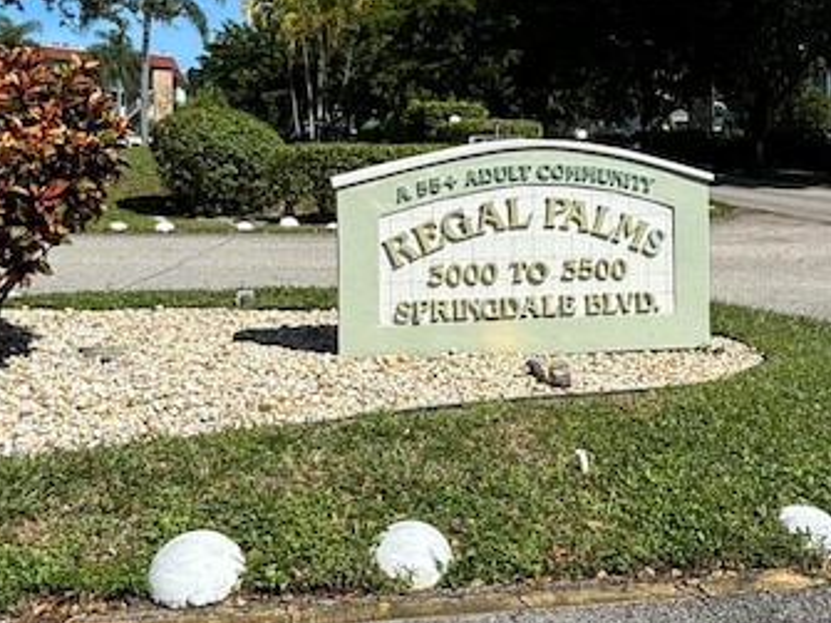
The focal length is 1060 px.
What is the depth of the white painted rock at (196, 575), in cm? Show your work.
Edge pixels: (148, 570), (245, 570)
Physical size ≈ 29.2 cm
Apparent size = 245 - 148 = 97 px
Depth = focal length * physical size / apparent size = 1060 * 29.2 / 97 = 319.1 cm
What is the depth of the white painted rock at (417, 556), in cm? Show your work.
Edge pixels: (372, 556), (453, 557)
Physical size ≈ 25.4 cm
Apparent size = sqrt((453 - 372)^2 + (557 - 556)^2) = 81 px
Depth = focal length * physical size / apparent size = 1060 * 25.4 / 81 = 332.4 cm
